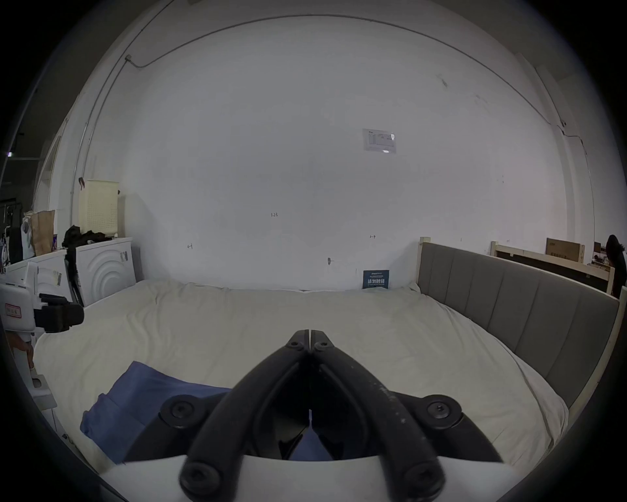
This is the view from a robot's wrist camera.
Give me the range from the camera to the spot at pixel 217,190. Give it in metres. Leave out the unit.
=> 1.073
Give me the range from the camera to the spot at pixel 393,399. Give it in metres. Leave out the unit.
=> 0.046
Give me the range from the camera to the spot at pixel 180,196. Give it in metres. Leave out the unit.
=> 1.076
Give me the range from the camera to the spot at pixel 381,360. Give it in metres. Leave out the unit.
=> 0.467
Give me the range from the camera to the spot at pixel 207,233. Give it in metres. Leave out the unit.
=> 1.112
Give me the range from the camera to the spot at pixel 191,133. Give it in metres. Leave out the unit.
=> 1.002
